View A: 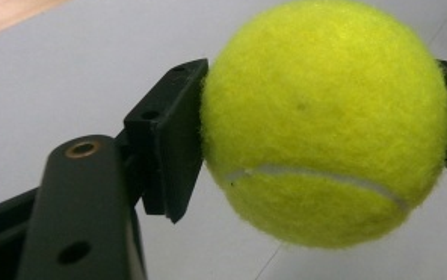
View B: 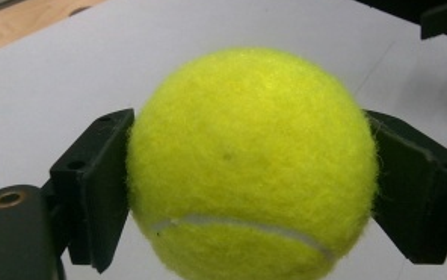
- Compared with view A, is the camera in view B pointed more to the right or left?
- Right
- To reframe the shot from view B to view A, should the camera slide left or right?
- Left
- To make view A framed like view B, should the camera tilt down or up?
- Up
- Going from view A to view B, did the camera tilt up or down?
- Up
